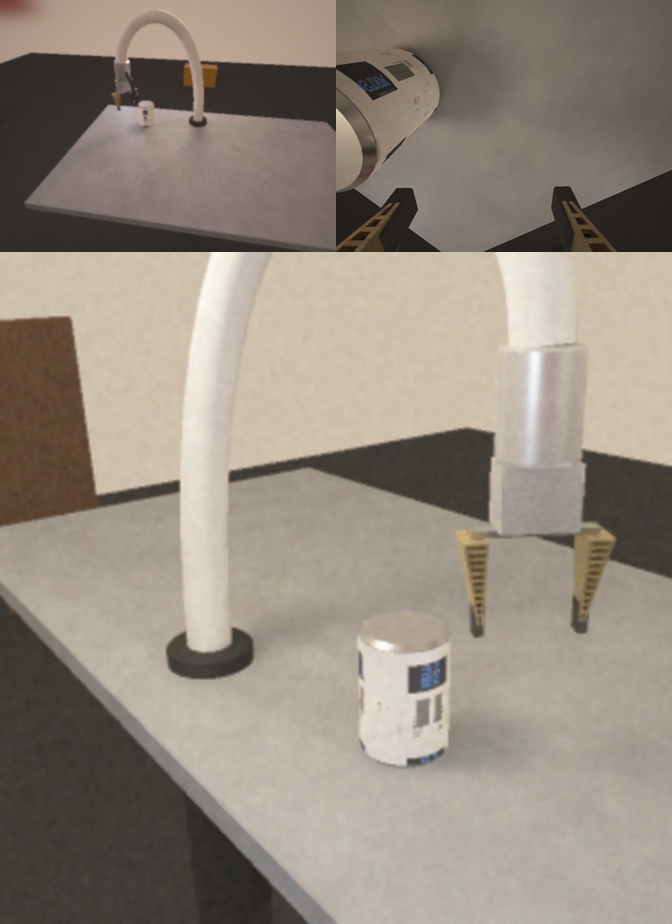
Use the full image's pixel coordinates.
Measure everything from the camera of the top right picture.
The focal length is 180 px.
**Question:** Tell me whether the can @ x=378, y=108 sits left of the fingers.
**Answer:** yes

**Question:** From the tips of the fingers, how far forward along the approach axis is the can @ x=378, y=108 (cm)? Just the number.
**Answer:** 2.1

